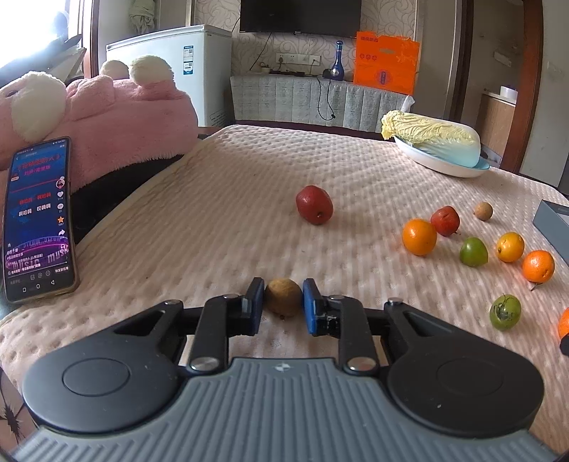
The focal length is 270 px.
In this picture, how far from the camera is the spot at pixel (311,147)? Round it.
Answer:
43 cm
How far off is the small brown fruit at (283,296) from whoever took this picture? Round it.
Answer:
15 cm
Less than 20 cm from the camera: is that where the small tan fruit at (482,211) is? (yes/no)
Answer:
no
